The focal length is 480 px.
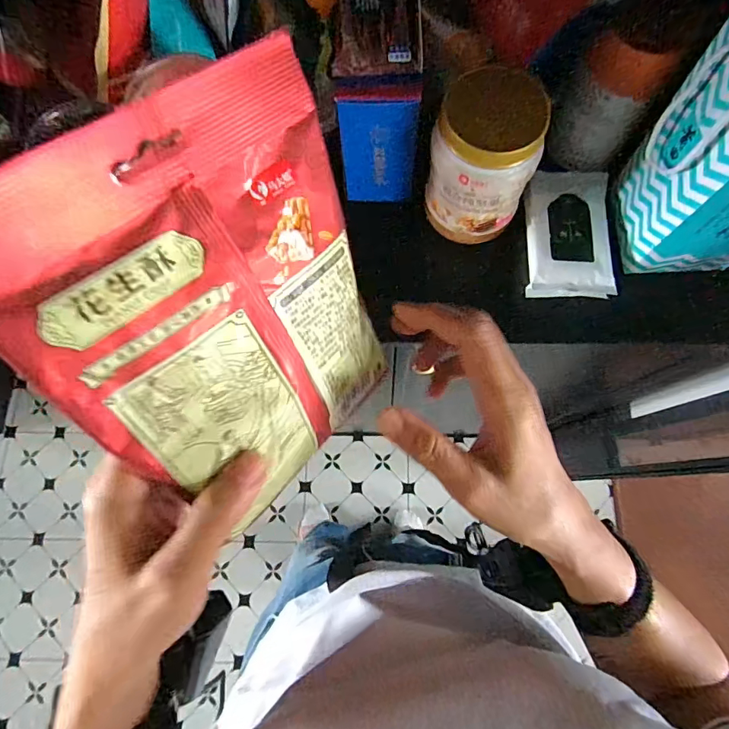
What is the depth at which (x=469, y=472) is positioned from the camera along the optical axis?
0.234 meters

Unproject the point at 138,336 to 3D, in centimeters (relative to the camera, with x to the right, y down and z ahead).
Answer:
(-8.3, -1.0, 17.8)

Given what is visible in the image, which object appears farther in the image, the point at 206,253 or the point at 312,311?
the point at 312,311

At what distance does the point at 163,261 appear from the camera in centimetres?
17.7

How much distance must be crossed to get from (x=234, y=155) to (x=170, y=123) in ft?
0.085

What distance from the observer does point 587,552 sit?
262 mm

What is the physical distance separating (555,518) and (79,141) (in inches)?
10.26

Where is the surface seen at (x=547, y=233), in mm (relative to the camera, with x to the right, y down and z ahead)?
(196, -141, 499)

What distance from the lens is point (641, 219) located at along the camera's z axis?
46.2 cm

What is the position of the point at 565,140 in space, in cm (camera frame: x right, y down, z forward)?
(22.5, -25.0, 51.7)

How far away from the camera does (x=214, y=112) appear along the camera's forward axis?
17.9 centimetres

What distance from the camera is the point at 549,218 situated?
19.80 inches

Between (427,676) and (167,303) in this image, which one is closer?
(167,303)

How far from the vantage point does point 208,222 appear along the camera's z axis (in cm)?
18.3

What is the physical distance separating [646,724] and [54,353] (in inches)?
11.97

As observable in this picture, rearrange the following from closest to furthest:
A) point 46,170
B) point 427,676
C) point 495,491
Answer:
1. point 46,170
2. point 495,491
3. point 427,676

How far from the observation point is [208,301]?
0.189 meters

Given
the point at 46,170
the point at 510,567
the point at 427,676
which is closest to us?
the point at 46,170

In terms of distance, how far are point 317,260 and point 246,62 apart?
0.268 feet

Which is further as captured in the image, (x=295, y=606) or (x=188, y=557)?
(x=295, y=606)

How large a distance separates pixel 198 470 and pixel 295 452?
0.050 meters

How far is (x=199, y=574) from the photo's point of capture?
0.203 m
